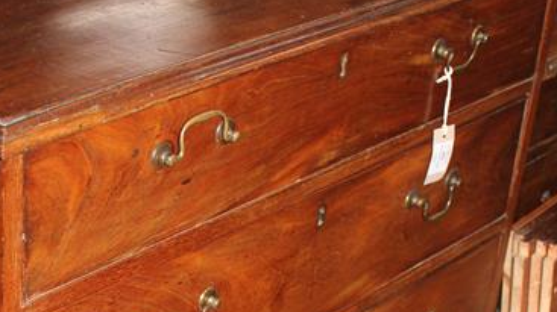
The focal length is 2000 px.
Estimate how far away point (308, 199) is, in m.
2.424
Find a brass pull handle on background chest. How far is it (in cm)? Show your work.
Position in the image: (178, 153)
Edge pixels: (151, 159), (231, 120)
Size in pixels = sqrt((231 - 151)^2 + (159 - 120)^2) = 89 px
Physical size ≈ 9.6 cm
Distance from the camera = focal length * physical size / size in pixels = 2000 * 9.6 / 89 = 215.7 cm
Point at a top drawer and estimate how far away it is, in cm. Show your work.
Position in the image: (270, 126)
Edge pixels: (29, 230), (544, 8)
Size in pixels = sqrt((544 - 29)^2 + (230 - 8)^2) = 561 px
Physical size ≈ 63.4 cm
Distance from the camera = focal length * physical size / size in pixels = 2000 * 63.4 / 561 = 226.0 cm
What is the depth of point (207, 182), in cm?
223.8
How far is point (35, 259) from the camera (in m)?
2.082
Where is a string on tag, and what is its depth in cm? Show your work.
Position in the image: (442, 135)
Edge pixels: (433, 184), (450, 67)
Size in pixels = sqrt((450 - 433)^2 + (184 - 67)^2) = 118 px
Physical size ≈ 15.3 cm
Distance from the camera = focal length * physical size / size in pixels = 2000 * 15.3 / 118 = 259.3 cm
